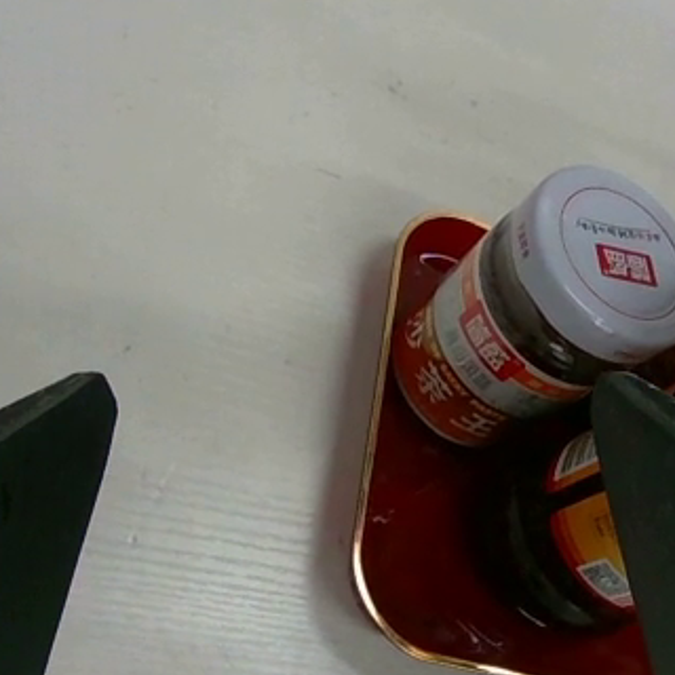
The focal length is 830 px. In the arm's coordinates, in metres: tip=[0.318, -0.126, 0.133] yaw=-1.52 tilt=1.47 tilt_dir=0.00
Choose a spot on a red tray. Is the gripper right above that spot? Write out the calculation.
Red tray: at (425, 593)
Going straight down, the gripper lands at: (174, 558)
Gap right in the image ≈ 0.080 m
Gap up in the image ≈ -0.003 m
Image right, in the arm's axes = (cos(yaw), sin(yaw)) = (cos(-1.52), sin(-1.52)) = (0.051, -0.999)
Image up, in the arm's axes = (-sin(yaw), cos(yaw)) = (0.999, 0.051)
Move = gap right · image right + gap up · image up = 0.080 · (0.051, -0.999) + (-0.003) · (0.999, 0.051) = (0.001, -0.080) m
New position = tip + move = (0.318, -0.126) + (0.001, -0.080) = (0.319, -0.206) m
Length of the move = √(0.001² + (-0.080)²) = 0.080 m
Lined up (within 0.02 m)? 0.080 ≥ 0.02, so no
